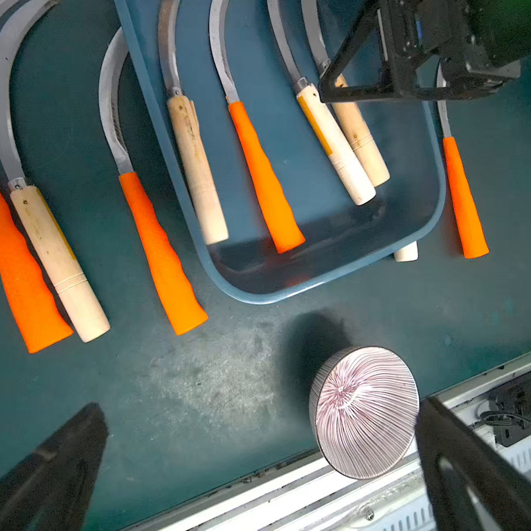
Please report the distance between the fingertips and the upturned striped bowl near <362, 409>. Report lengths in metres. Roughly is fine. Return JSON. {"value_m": 0.27}
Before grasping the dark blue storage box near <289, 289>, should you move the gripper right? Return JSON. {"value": true}
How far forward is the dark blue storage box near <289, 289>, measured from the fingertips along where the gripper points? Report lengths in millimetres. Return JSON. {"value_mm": 138}
